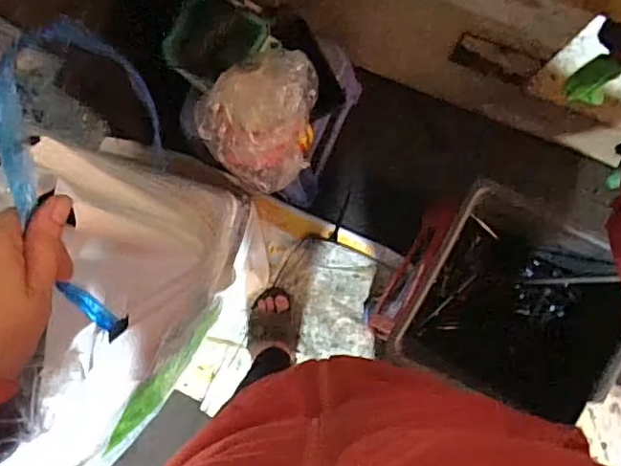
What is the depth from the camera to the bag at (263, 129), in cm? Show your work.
Edges: (267, 49), (267, 194)
Real size parallel to the image plane ≈ 18.4 cm
Apparent size = 194 − 49 = 145 px
Focal length ≈ 580 px
Distance = focal length × real size ÷ apparent size = 580 × 18.4 ÷ 145 = 73.6 cm
